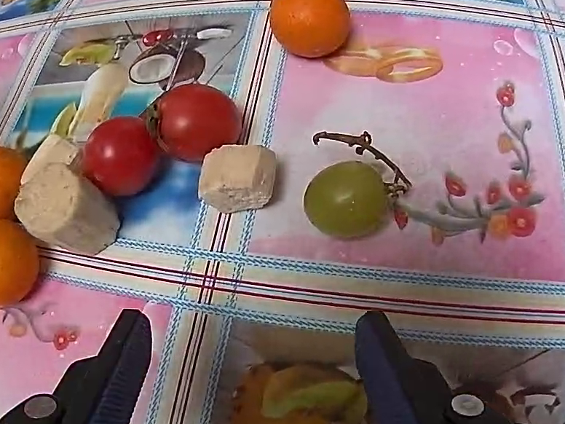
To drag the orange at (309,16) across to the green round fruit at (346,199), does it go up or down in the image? down
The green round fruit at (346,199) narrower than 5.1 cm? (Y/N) Y
